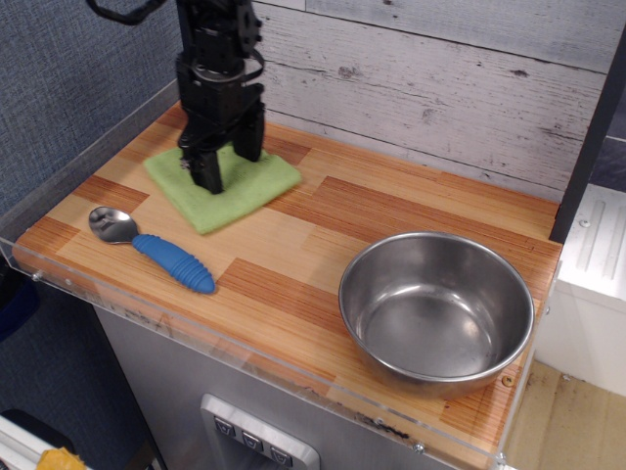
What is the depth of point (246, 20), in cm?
43.7
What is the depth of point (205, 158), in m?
0.48
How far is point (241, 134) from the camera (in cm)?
54.0
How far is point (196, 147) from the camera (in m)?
0.48
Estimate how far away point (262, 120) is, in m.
0.53
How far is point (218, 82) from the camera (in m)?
0.45
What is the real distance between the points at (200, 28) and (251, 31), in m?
0.04
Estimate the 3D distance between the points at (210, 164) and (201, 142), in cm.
1.9
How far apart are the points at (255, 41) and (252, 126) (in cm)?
8.4
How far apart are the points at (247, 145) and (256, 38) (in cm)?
10.9
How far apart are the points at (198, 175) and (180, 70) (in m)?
0.09
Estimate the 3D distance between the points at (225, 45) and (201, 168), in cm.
10.4
